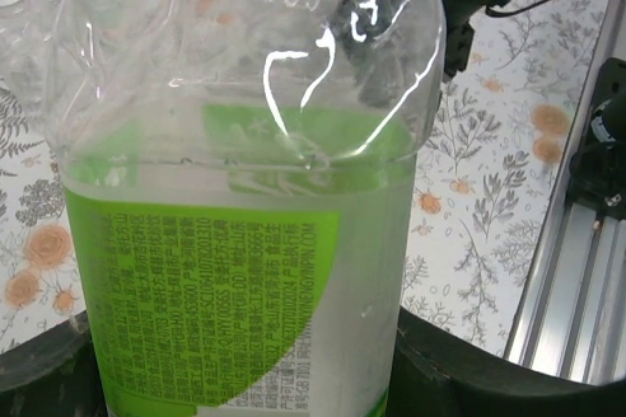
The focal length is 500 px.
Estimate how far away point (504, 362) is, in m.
0.081
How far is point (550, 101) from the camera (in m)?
0.521
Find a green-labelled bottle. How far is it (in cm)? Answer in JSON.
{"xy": [237, 168], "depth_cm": 6.0}
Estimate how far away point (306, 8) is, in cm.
6.5
